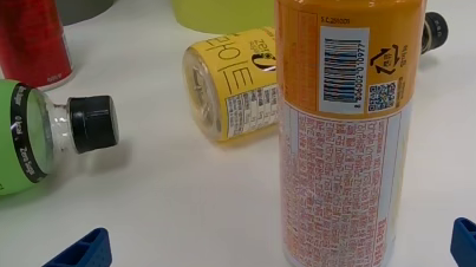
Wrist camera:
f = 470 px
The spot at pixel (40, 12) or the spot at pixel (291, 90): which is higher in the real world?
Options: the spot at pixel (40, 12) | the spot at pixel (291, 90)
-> the spot at pixel (291, 90)
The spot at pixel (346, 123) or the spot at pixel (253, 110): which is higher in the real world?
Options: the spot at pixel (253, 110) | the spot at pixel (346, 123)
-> the spot at pixel (346, 123)
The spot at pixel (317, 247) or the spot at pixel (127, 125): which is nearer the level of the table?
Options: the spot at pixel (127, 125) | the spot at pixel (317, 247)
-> the spot at pixel (127, 125)
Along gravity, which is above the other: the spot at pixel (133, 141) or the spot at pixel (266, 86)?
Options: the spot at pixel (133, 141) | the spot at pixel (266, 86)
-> the spot at pixel (266, 86)
